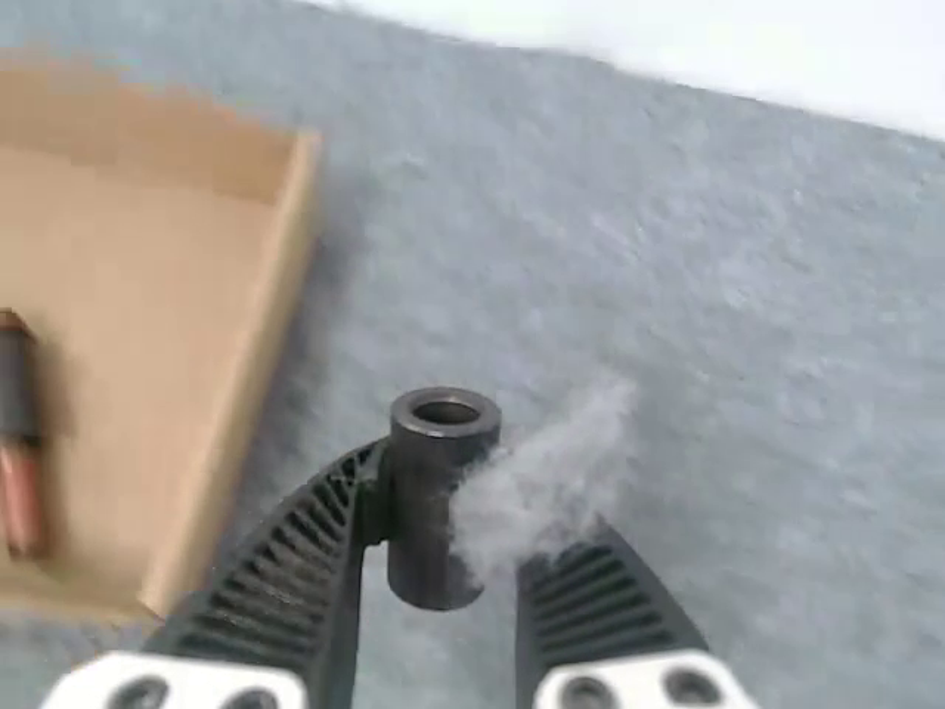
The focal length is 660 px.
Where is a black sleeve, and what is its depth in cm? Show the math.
Position in the image: (431, 495)
Endpoints: (423, 607), (448, 387)
Apparent size = sqrt((448 - 423)^2 + (607 - 387)^2) = 221 px
True size ≈ 4.1 cm
Distance = focal length * true size / apparent size = 660 * 4.1 / 221 = 12.2 cm
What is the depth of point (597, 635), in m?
0.087
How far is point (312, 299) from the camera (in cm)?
31.2
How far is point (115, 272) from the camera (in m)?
0.294
